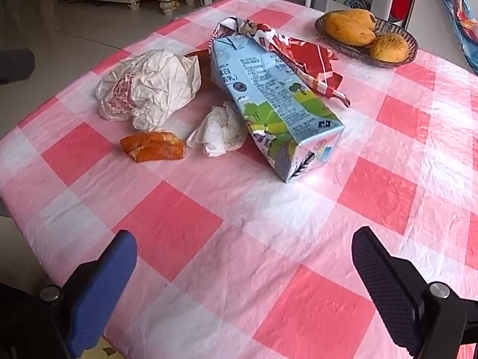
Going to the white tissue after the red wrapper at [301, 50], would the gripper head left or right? left
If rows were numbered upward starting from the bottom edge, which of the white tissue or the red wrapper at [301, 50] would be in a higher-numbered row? the red wrapper
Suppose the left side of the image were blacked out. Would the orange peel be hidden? yes
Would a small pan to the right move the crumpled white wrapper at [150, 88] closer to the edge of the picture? yes
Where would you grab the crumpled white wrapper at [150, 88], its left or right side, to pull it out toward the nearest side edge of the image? left
